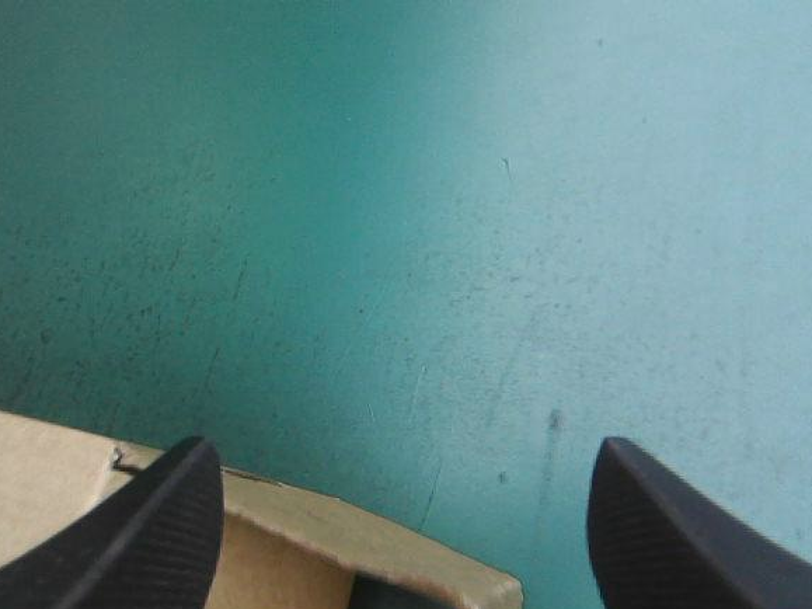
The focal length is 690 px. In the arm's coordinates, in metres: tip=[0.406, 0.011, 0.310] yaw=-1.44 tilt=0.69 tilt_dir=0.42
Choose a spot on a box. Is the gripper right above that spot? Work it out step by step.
Box: pixel (326, 588)
Where the gripper would land: (501, 507)
Offset right in the image ≈ -0.082 m
Offset up in the image ≈ -0.038 m
Image right, in the arm's axes = (cos(yaw), sin(yaw)) = (cos(-1.44), sin(-1.44)) = (0.130, -0.991)
Image up, in the arm's axes = (-sin(yaw), cos(yaw)) = (0.991, 0.130)
Move = offset right * image right + offset up * image up = -0.082 * (0.130, -0.991) + (-0.038) * (0.991, 0.130) = (-0.048, 0.076) m
Target = tip + move = (0.406, 0.011) + (-0.048, 0.076) = (0.358, 0.087) m
Distance to move = sqrt((-0.048)^2 + 0.076^2) = 0.090 m
Lined up (within 0.02 m)? 0.090 >= 0.02, so no
